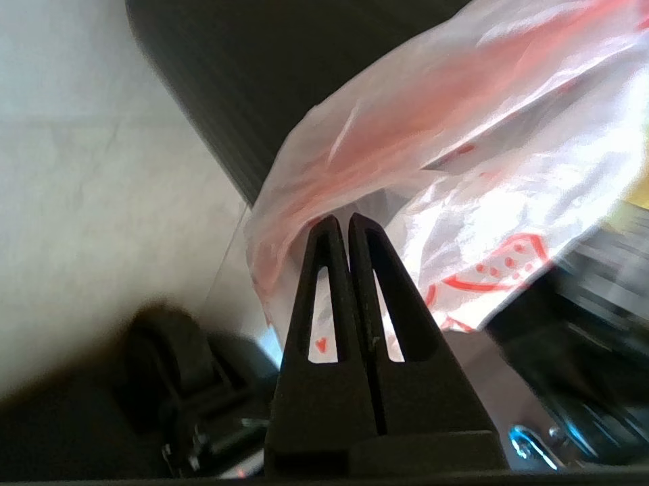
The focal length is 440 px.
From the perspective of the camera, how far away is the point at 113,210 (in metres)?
0.442

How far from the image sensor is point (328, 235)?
4.73 inches

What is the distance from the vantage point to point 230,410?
1.680 feet

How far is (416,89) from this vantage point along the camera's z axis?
129 mm

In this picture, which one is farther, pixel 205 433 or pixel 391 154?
pixel 205 433

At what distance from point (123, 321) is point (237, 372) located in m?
0.168

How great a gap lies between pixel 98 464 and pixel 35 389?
0.191 meters

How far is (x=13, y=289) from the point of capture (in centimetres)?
43.1

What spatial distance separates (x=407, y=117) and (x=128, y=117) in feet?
1.070

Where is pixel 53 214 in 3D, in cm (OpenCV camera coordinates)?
(-25.1, -2.7, 39.9)

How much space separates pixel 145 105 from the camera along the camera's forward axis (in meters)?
0.385

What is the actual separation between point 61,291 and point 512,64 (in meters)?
0.497

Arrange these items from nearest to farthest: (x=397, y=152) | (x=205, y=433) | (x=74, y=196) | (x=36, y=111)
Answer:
1. (x=397, y=152)
2. (x=36, y=111)
3. (x=74, y=196)
4. (x=205, y=433)

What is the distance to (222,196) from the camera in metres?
0.554

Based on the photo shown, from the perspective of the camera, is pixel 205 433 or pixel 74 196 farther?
pixel 205 433

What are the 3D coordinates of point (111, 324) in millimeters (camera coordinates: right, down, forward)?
(-282, 107, 572)

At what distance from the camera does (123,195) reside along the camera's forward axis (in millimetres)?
439

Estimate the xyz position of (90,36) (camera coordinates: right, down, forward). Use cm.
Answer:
(-17.0, -15.0, 31.5)

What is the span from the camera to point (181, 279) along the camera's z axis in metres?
0.607

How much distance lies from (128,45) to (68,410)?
41.9cm

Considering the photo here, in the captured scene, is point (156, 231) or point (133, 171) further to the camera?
point (156, 231)

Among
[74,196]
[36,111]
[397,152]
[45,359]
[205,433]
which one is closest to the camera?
[397,152]

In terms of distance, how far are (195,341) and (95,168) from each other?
261mm
